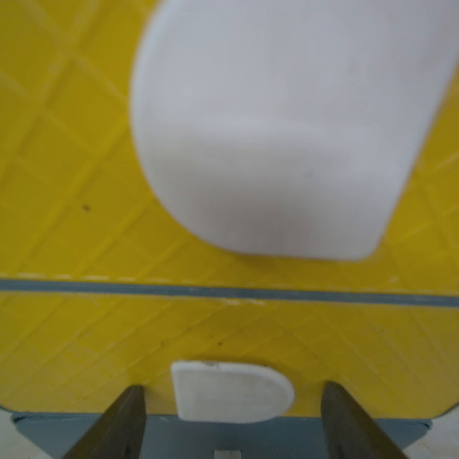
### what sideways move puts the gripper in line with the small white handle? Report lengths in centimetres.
0.2 cm to the left, approximately.

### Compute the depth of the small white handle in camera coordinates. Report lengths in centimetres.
Estimated at 8.9 cm.

